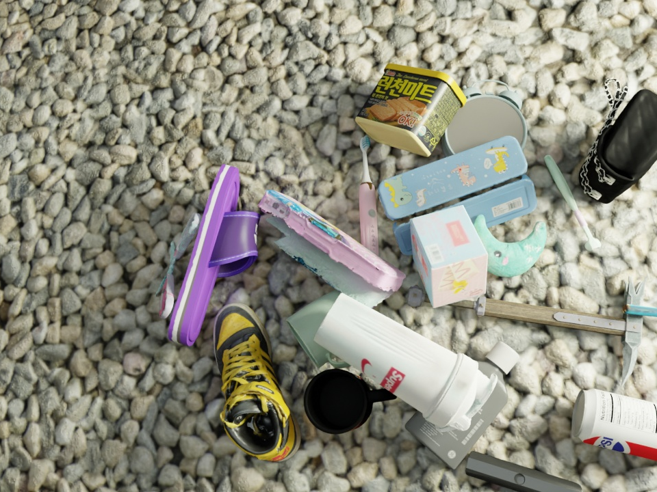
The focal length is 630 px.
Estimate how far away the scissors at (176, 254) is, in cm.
91.4
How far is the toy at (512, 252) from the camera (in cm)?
88.4
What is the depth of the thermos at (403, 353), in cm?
79.4
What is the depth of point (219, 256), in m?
0.876
